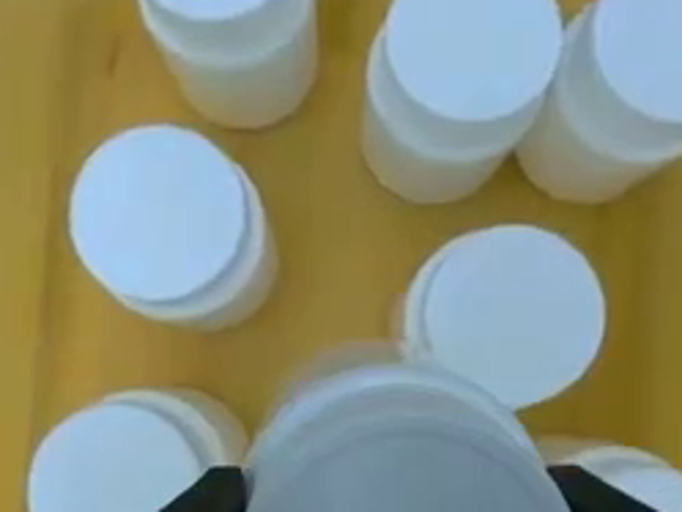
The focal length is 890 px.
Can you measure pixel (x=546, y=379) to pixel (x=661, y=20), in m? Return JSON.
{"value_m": 0.074}

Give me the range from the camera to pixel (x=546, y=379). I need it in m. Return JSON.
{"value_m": 0.171}

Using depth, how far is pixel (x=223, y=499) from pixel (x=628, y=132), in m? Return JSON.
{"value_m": 0.132}

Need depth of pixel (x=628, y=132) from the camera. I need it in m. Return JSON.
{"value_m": 0.190}

